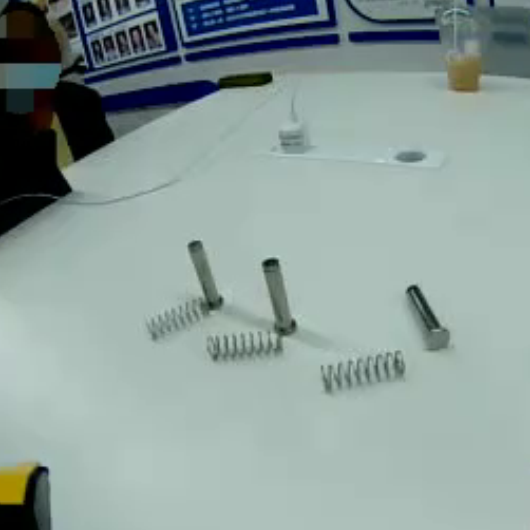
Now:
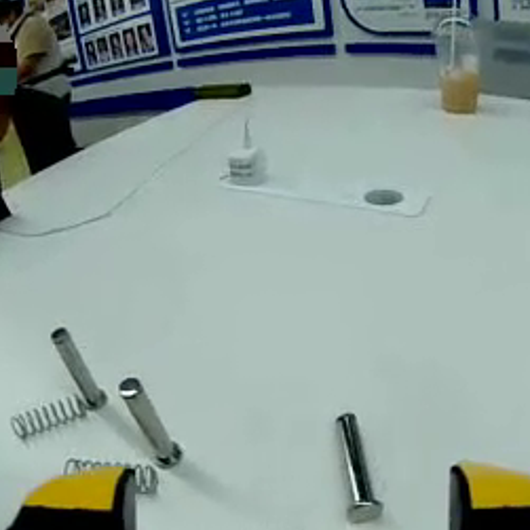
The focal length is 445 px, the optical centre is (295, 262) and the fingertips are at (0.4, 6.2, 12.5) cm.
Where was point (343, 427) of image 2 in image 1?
[411, 294]
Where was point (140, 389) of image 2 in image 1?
[277, 266]
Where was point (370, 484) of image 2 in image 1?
[438, 322]
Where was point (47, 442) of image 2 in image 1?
[178, 337]
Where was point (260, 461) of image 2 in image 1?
[356, 321]
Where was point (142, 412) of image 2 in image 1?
[275, 286]
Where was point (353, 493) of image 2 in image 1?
[427, 328]
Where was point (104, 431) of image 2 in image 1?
[227, 321]
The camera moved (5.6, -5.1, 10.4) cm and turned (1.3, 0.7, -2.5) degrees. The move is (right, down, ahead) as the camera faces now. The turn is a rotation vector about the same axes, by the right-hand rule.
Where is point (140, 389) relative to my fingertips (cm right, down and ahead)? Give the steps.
Match in image 1: (277, 266)
Lens distortion: too large to triangulate
Depth by eye ≈ 18.9 cm
Right of the camera ≈ -7.1 cm
Down from the camera ≈ 5.8 cm
Offset = (right, down, depth) - fingertips = (-7.1, 5.8, 18.9) - (0.4, 6.2, 12.5) = (-7.5, -0.4, 6.4) cm
Is that point where the fingertips would close? no
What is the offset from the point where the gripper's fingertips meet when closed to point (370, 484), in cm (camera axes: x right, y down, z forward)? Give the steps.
Match in image 1: (438, 322)
Lens distortion: too large to triangulate
Depth by eye ≈ 18.3 cm
Right of the camera ≈ 3.4 cm
Down from the camera ≈ 10.2 cm
Offset = (right, down, depth) - fingertips = (3.4, 10.2, 18.3) - (0.4, 6.2, 12.5) = (3.0, 4.0, 5.8) cm
Is that point where the fingertips would close? no
